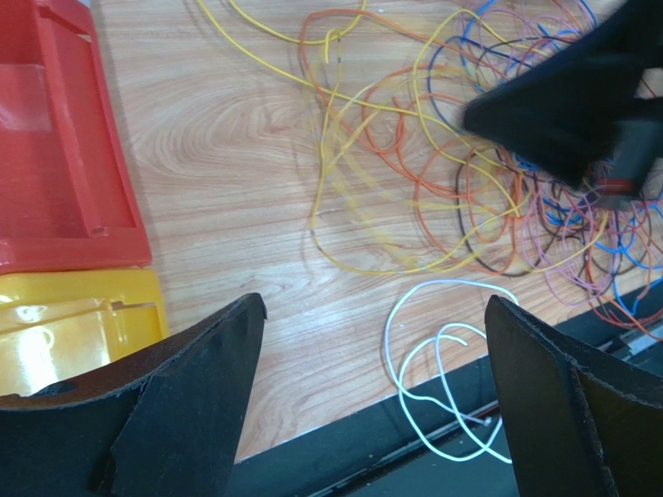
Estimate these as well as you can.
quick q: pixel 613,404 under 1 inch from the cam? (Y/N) N
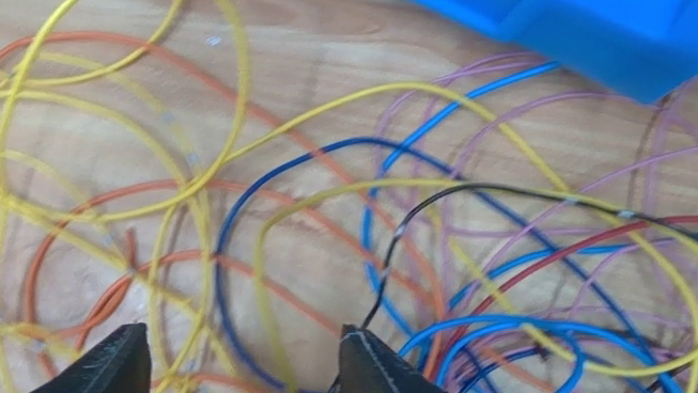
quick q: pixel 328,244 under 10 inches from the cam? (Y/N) Y
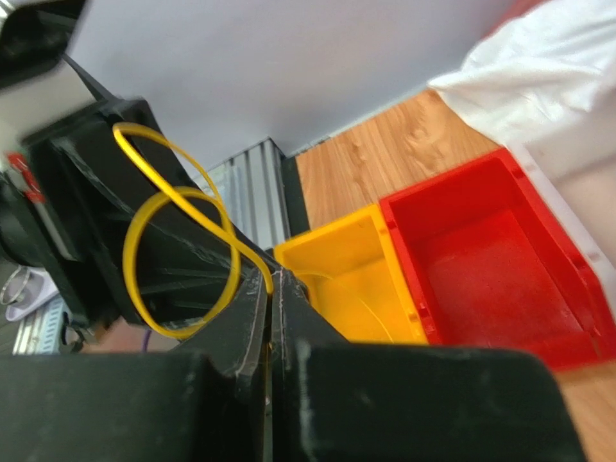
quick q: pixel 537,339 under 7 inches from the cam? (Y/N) N
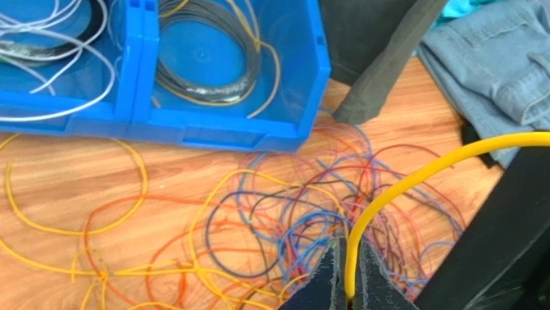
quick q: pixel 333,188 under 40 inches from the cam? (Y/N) Y
